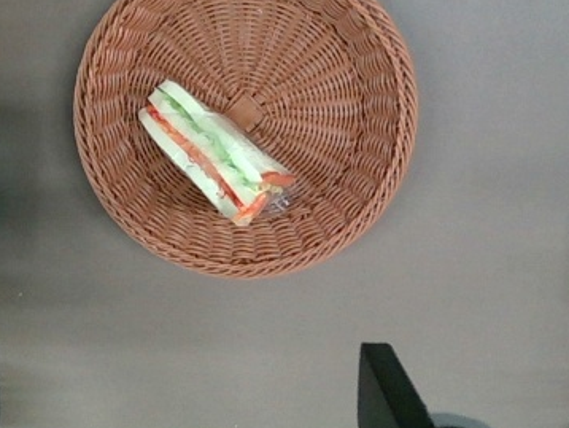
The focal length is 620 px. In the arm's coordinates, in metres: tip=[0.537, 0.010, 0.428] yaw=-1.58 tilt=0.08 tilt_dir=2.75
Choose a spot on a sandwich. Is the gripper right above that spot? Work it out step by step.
Sandwich: at (220, 155)
Spot straight below the gripper: (225, 102)
Error right in the image ~ -0.004 m
Error up in the image ~ -0.029 m
Image right, in the arm's axes = (cos(yaw), sin(yaw)) = (cos(-1.58), sin(-1.58)) = (-0.009, -1.000)
Image up, in the arm's axes = (-sin(yaw), cos(yaw)) = (1.000, -0.009)
Move = error right * image right + error up * image up = -0.004 * (-0.009, -1.000) + (-0.029) * (1.000, -0.009) = (-0.029, 0.004) m
New position = tip + move = (0.537, 0.010) + (-0.029, 0.004) = (0.508, 0.014) m
Length of the move = sqrt((-0.029)**2 + 0.004**2) = 0.029 m
Lined up (within 0.02 m)? 0.029 >= 0.02, so no
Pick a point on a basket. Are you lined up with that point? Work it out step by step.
Basket: at (352, 34)
Spot straight below the gripper: (225, 102)
Error right in the image ~ 0.110 m
Error up in the image ~ 0.062 m
Image right, in the arm's axes = (cos(yaw), sin(yaw)) = (cos(-1.58), sin(-1.58)) = (-0.009, -1.000)
Image up, in the arm's axes = (-sin(yaw), cos(yaw)) = (1.000, -0.009)
Move = error right * image right + error up * image up = 0.110 * (-0.009, -1.000) + 0.062 * (1.000, -0.009) = (0.061, -0.111) m
New position = tip + move = (0.537, 0.010) + (0.061, -0.111) = (0.598, -0.101) m
Length of the move = sqrt(0.061**2 + (-0.111)**2) = 0.127 m
Lined up (within 0.02 m)? 0.127 >= 0.02, so no
